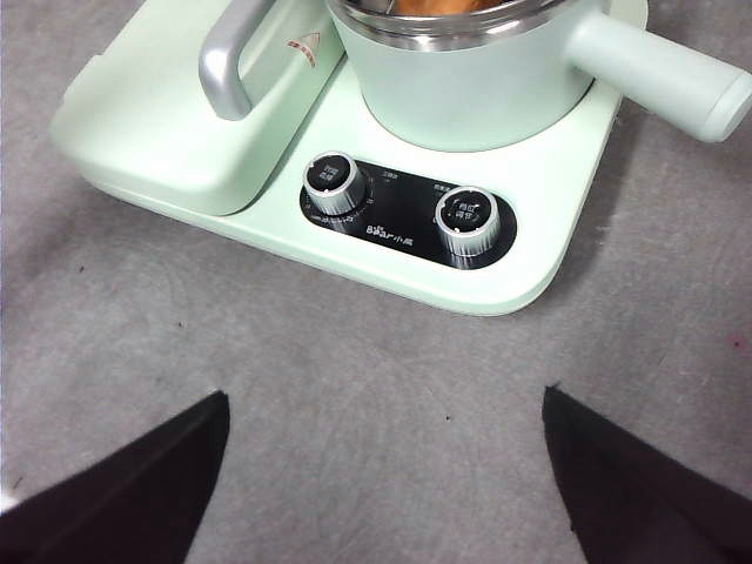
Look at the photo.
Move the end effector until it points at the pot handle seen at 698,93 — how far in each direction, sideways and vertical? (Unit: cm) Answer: Right 13.7 cm, up 6.4 cm
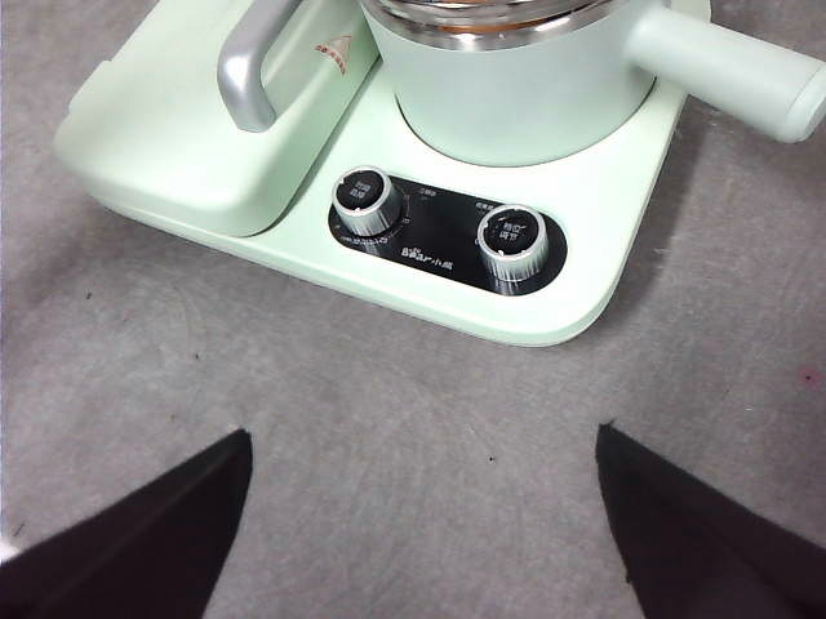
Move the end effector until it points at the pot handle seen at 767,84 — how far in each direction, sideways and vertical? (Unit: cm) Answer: Right 13.6 cm, up 7.1 cm
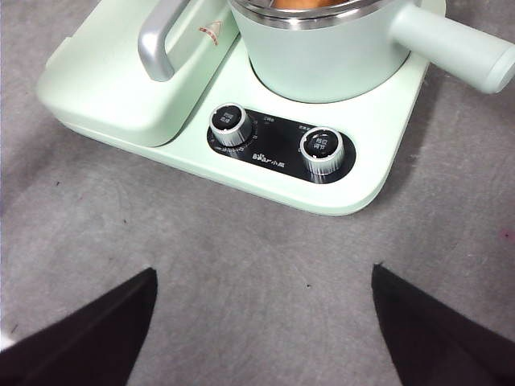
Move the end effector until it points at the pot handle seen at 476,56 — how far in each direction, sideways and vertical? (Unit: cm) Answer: Right 13.6 cm, up 6.9 cm
